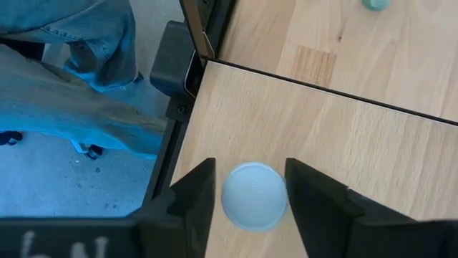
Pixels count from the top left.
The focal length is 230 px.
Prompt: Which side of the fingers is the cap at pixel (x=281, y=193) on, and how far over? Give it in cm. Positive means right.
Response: 1.0

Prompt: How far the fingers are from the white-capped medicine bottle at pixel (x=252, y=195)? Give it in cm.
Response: 2.2

